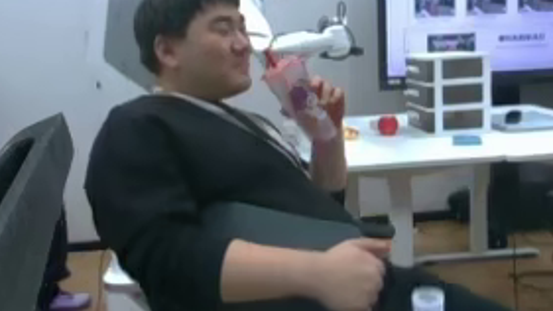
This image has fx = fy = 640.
Give me the depth of pixel (184,119). Measure in feet. Just the number.
3.7
depth of pixel (185,142)
Measure in feet. Just the number.
3.5
How far off is pixel (449,24) from whoever took this picture in feet? Just the number.
10.2
Give me the direct distance from pixel (75,272) to pixel (24,34). Measure in feet. Just the number.
4.3
